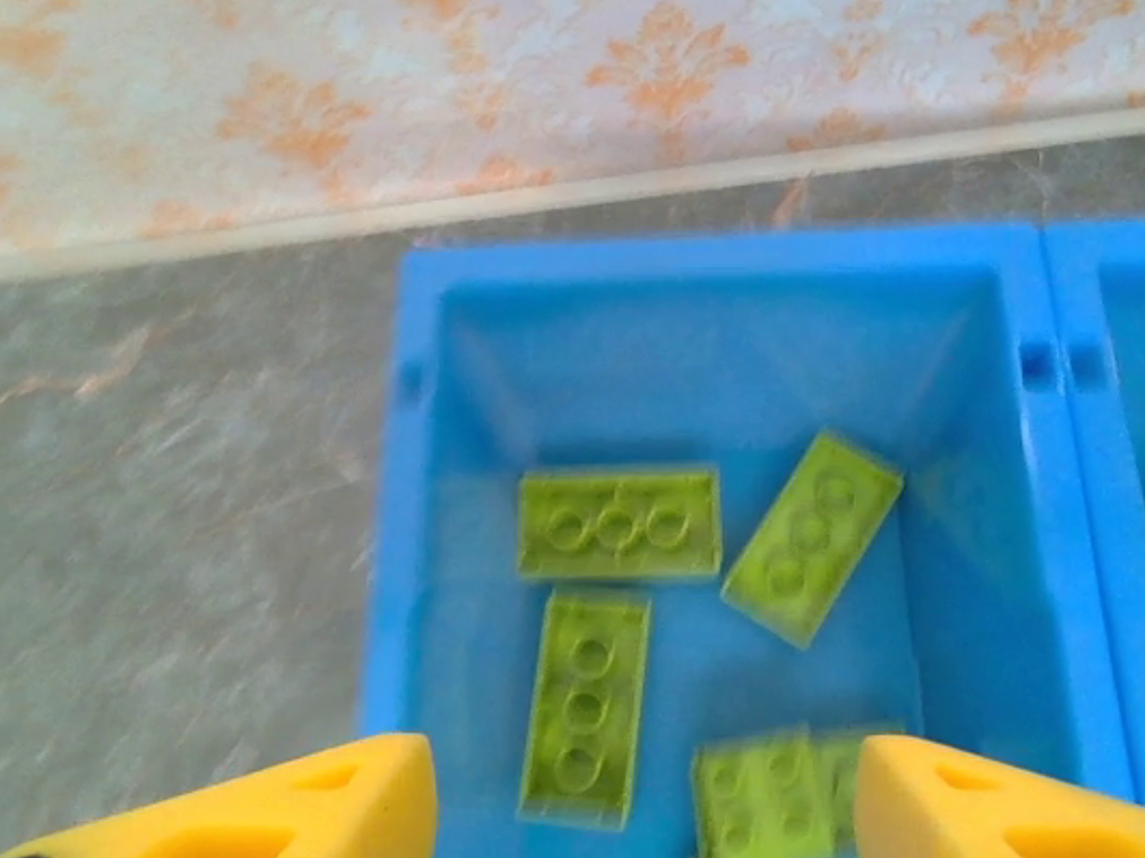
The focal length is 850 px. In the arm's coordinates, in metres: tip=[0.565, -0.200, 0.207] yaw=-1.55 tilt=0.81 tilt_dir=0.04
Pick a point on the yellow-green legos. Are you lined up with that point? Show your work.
Yellow-green legos: at (619, 524)
Spot straight below the gripper: (665, 775)
Error right in the image ~ -0.012 m
Error up in the image ~ 0.075 m
Image right, in the arm's axes = (cos(yaw), sin(yaw)) = (cos(-1.55), sin(-1.55)) = (0.021, -1.000)
Image up, in the arm's axes = (-sin(yaw), cos(yaw)) = (1.000, 0.021)
Move = error right * image right + error up * image up = -0.012 * (0.021, -1.000) + 0.075 * (1.000, 0.021) = (0.075, 0.014) m
Goal = tip + move = (0.565, -0.200) + (0.075, 0.014) = (0.640, -0.186) m
Distance to move = sqrt(0.075**2 + 0.014**2) = 0.076 m
Lined up (within 0.02 m)? 0.076 >= 0.02, so no
